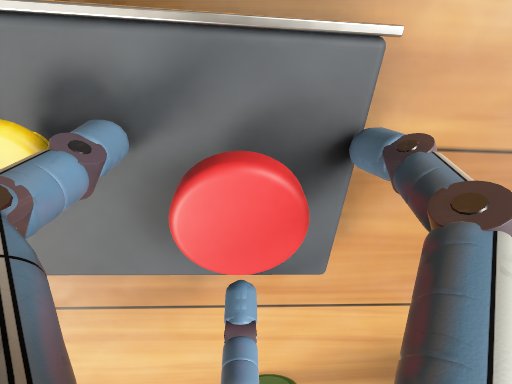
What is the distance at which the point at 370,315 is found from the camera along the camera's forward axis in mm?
245

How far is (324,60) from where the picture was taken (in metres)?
0.109

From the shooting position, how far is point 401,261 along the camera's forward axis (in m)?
0.212

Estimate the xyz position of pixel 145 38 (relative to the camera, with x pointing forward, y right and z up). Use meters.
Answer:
(0.102, -0.039, 0.055)

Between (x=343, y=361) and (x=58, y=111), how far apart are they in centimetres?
31.1

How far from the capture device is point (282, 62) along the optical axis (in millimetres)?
109

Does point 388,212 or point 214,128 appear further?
point 388,212

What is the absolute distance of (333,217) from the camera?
0.150 meters

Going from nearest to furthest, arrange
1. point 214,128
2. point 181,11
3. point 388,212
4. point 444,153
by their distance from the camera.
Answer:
point 181,11 < point 214,128 < point 444,153 < point 388,212

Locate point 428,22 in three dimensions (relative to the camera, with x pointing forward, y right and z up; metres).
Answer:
(0.129, 0.078, 0.077)

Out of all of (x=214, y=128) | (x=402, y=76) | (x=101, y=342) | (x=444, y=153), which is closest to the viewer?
(x=214, y=128)

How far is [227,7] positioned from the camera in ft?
0.400

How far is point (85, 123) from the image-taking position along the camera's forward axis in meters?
0.106

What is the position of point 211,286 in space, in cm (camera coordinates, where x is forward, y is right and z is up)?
(21.4, -3.3, -7.1)

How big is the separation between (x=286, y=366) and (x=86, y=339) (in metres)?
0.185

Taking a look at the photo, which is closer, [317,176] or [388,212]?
[317,176]

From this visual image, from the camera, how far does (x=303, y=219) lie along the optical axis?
0.107 metres

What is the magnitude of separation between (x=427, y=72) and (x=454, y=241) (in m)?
0.113

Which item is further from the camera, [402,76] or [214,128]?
[402,76]

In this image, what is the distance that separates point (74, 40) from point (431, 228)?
0.130 meters

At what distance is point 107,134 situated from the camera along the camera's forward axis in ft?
0.339

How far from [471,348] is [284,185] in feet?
0.210

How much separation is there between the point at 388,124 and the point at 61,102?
6.05 inches
